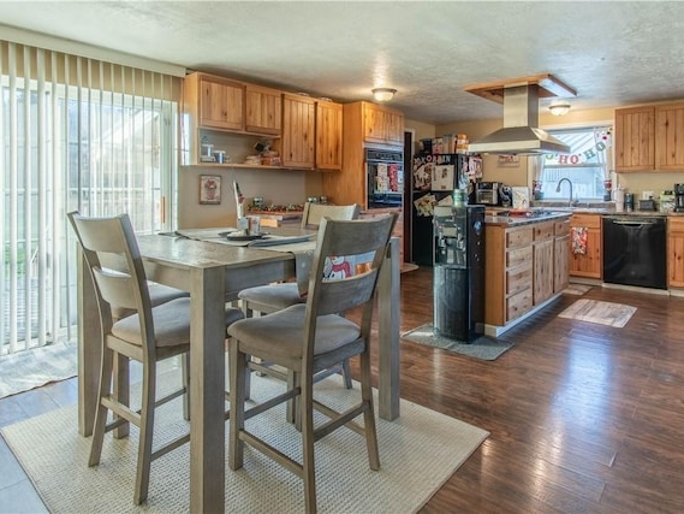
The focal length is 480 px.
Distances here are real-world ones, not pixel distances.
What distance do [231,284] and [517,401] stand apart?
71.0 inches

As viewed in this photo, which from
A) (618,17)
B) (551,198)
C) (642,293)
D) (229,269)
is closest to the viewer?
(229,269)

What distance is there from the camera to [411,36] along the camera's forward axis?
11.3ft

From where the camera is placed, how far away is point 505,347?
139 inches

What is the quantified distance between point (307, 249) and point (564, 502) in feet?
4.45

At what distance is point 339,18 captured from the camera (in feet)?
10.1

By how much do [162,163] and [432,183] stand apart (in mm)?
4153

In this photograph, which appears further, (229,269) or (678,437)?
(678,437)

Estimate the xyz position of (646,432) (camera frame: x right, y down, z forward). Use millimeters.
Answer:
(1457, 841, 2250)

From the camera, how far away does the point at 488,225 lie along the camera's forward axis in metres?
3.74

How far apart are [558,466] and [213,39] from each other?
11.4ft

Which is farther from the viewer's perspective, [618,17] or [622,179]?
[622,179]

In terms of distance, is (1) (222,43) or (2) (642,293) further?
(2) (642,293)

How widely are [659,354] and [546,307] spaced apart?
1.42m

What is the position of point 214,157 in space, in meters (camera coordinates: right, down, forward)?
(-1.22, -0.95, 4.59)

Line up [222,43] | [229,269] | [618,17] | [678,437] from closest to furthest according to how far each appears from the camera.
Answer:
[229,269], [678,437], [618,17], [222,43]

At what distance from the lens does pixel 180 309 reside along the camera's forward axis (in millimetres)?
2098

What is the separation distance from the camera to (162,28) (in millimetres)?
3301

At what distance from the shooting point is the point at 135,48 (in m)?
3.77

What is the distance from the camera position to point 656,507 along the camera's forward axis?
1.71m

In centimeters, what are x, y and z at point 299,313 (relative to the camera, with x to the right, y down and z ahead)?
(-18, 24, 205)

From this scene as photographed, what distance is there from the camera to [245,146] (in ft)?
16.7

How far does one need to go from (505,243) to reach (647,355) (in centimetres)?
125
